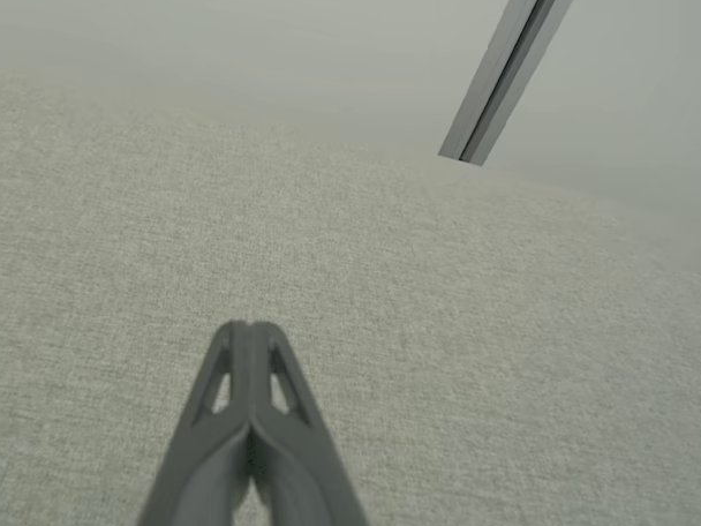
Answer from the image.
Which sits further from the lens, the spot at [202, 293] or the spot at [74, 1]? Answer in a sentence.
Checking the spot at [74, 1] against the spot at [202, 293], the farther from the camera turns out to be the spot at [74, 1].
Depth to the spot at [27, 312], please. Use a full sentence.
The distance from the camera to the spot at [27, 312] comes out to 188 millimeters.
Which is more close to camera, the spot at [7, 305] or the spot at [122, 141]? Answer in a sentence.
Between the spot at [122, 141] and the spot at [7, 305], the nearer to the camera turns out to be the spot at [7, 305].
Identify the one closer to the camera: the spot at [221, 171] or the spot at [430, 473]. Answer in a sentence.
Of the spot at [221, 171] and the spot at [430, 473], the lower depth value goes to the spot at [430, 473].
